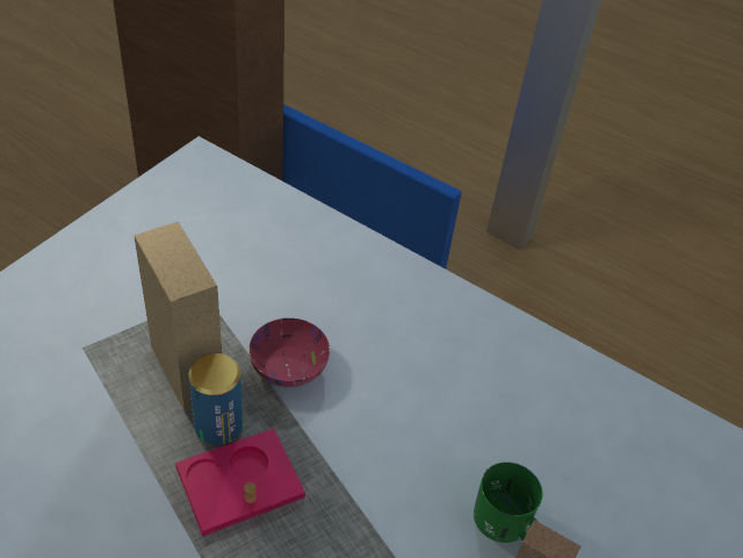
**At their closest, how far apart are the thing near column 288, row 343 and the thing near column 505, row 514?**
0.266 m

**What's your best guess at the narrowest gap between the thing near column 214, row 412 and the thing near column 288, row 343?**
0.051 m

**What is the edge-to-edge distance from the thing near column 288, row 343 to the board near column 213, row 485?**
0.063 m

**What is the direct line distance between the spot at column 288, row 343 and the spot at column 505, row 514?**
0.408 m

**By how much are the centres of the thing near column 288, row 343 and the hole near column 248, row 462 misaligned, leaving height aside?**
0.177 m

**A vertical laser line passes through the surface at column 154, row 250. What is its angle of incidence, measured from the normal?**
0 degrees

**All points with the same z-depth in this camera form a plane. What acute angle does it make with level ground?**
44 degrees

